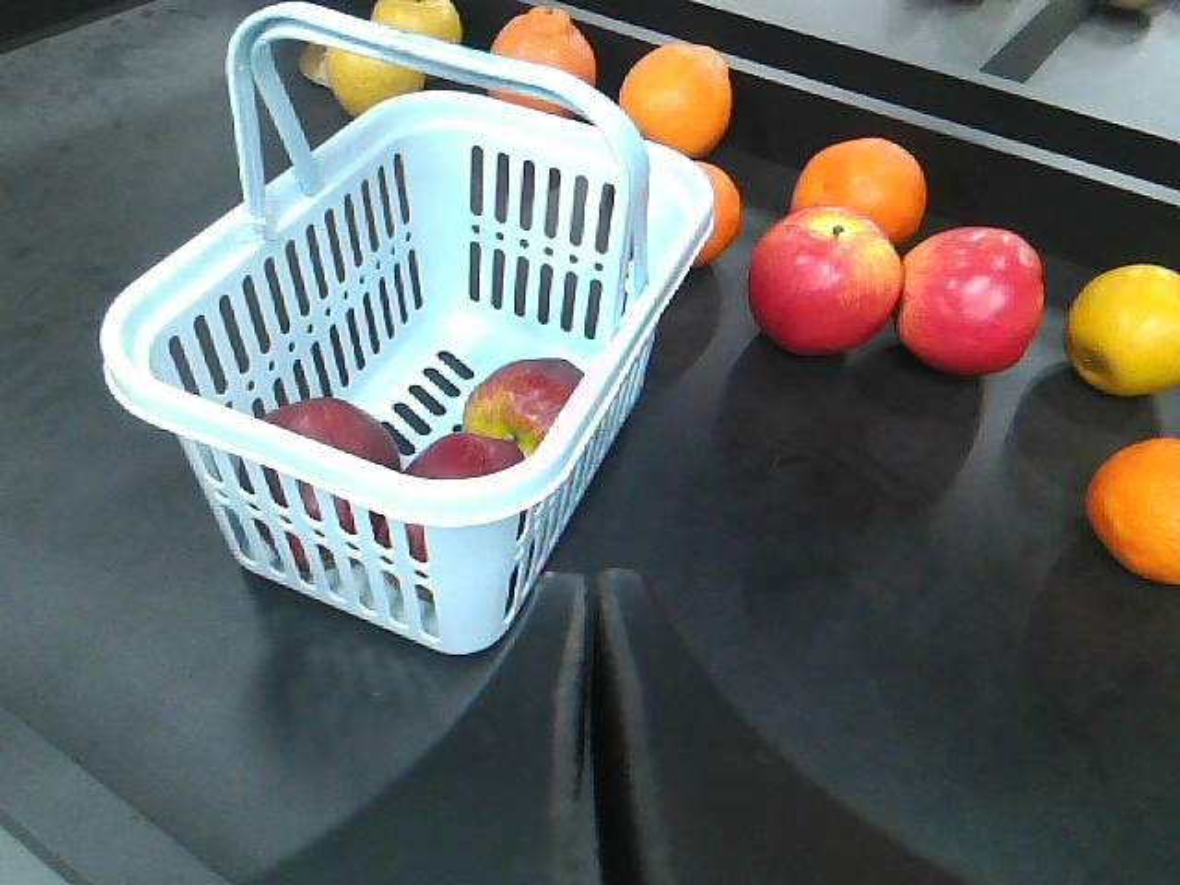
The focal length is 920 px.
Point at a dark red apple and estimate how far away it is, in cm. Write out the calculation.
Pixel: (972, 294)
Edge pixels: (969, 227), (969, 375)
Apparent size = 375 − 227 = 148 px
True size ≈ 8.7 cm
Distance from the camera = focal length × true size ÷ apparent size = 920 × 8.7 ÷ 148 = 54.1 cm
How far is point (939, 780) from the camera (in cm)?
39.1
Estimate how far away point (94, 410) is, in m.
0.529
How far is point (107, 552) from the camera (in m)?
0.453
